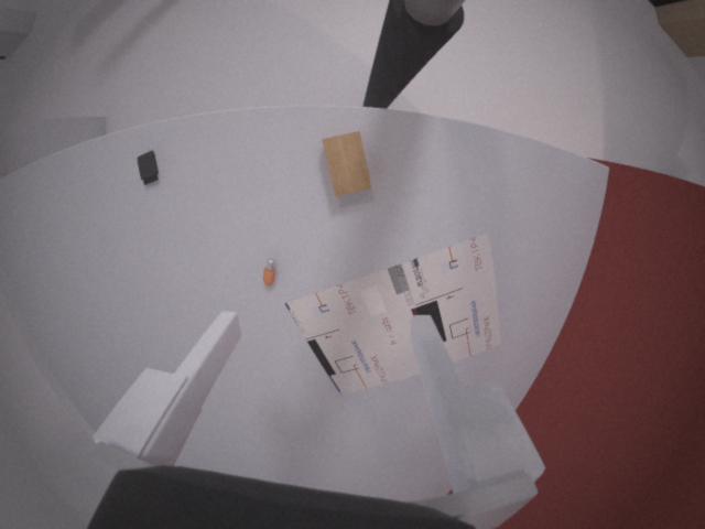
The block at pixel (x=347, y=163) has a depth from the camera of 0.28 meters.
Point (x=240, y=56) has a depth from the camera of 0.86 meters.
The difference in camera distance, point (x=137, y=45) minus point (x=506, y=172), is 0.46 meters.
The distance from the camera to point (x=49, y=228) is 0.32 meters.
The camera sees point (x=541, y=173) at a depth of 0.30 meters.
Of point (x=342, y=403) and the plug at pixel (x=269, y=272), the one in front from the camera's view is the plug at pixel (x=269, y=272).
